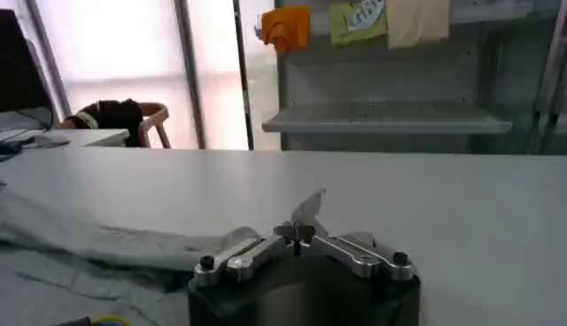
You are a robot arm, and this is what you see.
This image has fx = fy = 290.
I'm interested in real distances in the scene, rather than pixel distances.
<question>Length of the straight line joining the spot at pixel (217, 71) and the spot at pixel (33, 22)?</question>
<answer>About 1.51 m</answer>
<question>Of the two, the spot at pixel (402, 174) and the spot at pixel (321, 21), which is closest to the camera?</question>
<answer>The spot at pixel (402, 174)</answer>
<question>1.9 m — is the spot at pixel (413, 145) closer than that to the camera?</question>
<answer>Yes</answer>
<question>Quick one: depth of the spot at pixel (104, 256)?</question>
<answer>About 0.32 m</answer>
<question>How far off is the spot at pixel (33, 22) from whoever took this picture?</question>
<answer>About 2.13 m</answer>
